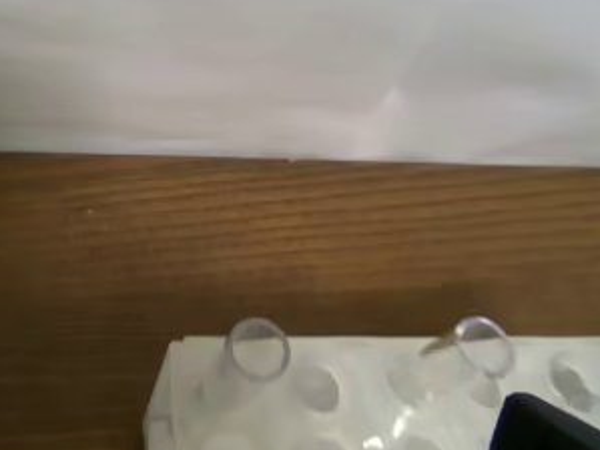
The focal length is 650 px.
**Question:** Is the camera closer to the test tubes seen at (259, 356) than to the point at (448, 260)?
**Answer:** yes

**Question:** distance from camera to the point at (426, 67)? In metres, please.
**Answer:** 0.329 meters

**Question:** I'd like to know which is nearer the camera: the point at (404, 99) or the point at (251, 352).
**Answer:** the point at (251, 352)

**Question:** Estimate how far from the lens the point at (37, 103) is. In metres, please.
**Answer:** 0.301 meters

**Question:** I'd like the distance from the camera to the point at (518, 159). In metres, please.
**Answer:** 0.416 meters

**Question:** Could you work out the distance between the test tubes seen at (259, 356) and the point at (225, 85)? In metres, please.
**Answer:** 0.152 meters

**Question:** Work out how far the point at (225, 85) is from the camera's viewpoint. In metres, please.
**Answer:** 0.313 meters

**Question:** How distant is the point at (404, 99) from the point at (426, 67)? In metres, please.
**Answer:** 0.023 meters

